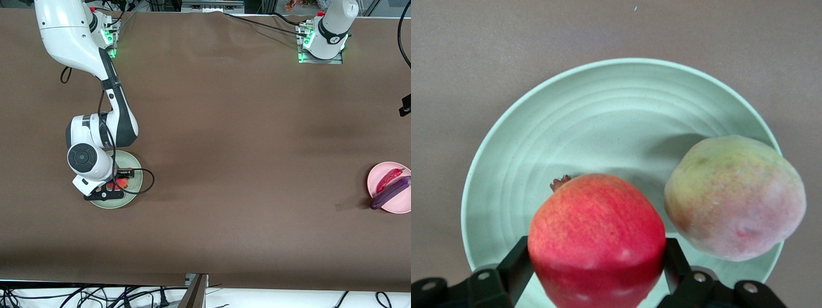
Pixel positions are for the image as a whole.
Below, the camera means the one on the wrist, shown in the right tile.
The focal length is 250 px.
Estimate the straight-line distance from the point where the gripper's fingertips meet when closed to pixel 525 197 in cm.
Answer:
6.7

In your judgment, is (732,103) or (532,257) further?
(732,103)

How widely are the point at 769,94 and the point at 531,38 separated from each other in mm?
173

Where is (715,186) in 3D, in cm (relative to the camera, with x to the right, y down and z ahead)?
(5.4, 1.7, 13.7)

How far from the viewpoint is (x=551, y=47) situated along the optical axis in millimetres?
167

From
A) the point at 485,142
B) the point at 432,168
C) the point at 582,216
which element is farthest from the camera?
the point at 432,168

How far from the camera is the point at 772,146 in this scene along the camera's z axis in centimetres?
16.3

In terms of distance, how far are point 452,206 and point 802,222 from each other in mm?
283

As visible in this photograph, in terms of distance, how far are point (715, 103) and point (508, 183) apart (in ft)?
0.502

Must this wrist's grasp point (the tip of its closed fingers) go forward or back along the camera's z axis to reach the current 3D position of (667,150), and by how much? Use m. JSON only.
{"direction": "forward", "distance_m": 0.022}

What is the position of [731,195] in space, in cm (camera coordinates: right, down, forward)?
(6.1, 2.2, 13.3)

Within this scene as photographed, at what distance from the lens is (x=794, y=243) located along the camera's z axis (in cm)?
20.8

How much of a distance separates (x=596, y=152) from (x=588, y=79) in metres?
0.051

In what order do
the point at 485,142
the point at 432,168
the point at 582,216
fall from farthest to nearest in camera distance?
the point at 432,168
the point at 485,142
the point at 582,216

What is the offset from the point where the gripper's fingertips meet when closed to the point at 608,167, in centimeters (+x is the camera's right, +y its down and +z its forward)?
(0.4, -5.0, 2.1)

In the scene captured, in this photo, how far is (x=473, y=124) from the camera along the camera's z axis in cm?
17.5

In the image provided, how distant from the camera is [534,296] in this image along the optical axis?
193 millimetres

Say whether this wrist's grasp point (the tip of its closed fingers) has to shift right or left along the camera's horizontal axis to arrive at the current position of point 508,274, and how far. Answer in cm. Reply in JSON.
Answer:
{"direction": "left", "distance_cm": 4.1}

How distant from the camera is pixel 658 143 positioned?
18.4cm

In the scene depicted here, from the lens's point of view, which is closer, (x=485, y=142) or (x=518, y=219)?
(x=485, y=142)

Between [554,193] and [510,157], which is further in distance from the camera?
[510,157]

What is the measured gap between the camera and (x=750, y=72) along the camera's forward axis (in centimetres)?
17.8

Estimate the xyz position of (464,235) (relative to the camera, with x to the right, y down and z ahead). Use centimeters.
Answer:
(-10.1, 5.3, 16.2)

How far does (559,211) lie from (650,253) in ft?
0.170

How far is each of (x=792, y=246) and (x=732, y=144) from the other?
0.428 feet

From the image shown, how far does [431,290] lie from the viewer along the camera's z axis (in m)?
0.098

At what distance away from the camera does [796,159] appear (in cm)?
19.4
